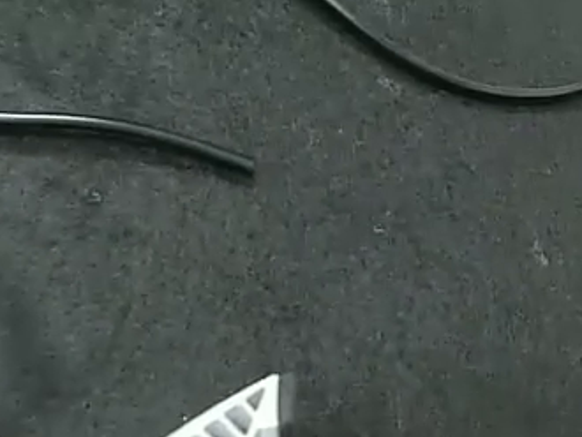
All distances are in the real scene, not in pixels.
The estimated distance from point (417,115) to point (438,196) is 25 mm.
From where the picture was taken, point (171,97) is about 199 mm away.
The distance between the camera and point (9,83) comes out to 186 mm.
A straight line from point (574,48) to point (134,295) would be 165 mm long.
